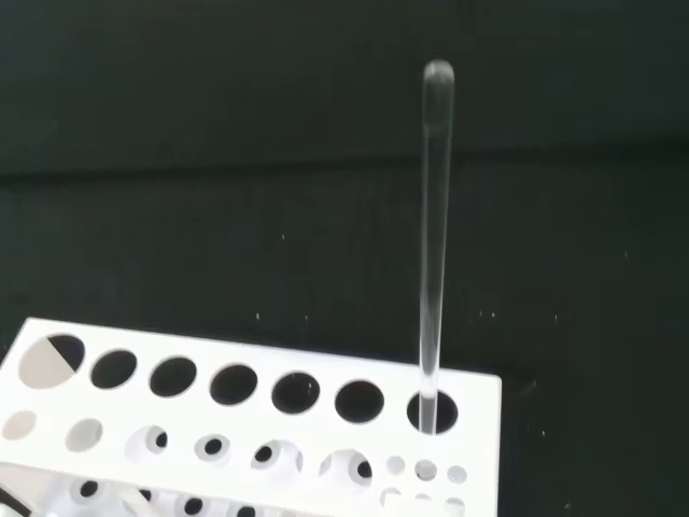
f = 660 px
Find which of the surface at [223, 462] and the surface at [124, 178] lies farther from the camera.
the surface at [124, 178]
Estimate depth: the surface at [137, 39]. Round it.
62 cm
Is the surface at [669, 129] nearer to the point the photo was taken from than the surface at [478, 291]?
no
How far does the surface at [117, 116] lie from the point of view of this shot? Round it.
55 cm
Can you tell how far the surface at [619, 100] is from the camera? Round it.
52 cm
